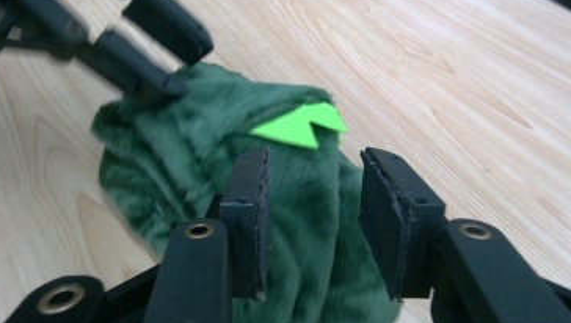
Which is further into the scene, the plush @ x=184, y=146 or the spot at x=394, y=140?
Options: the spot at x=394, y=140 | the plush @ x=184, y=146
the spot at x=394, y=140
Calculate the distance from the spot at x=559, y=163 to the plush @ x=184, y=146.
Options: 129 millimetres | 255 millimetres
255 millimetres
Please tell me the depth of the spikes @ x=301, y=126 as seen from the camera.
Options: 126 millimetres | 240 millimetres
126 millimetres
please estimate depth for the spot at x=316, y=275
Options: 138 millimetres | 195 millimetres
138 millimetres
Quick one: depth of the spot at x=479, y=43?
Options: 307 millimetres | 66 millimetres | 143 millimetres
307 millimetres
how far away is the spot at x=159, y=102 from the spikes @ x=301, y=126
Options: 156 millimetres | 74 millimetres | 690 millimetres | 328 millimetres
74 millimetres
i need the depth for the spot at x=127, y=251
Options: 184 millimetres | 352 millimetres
184 millimetres
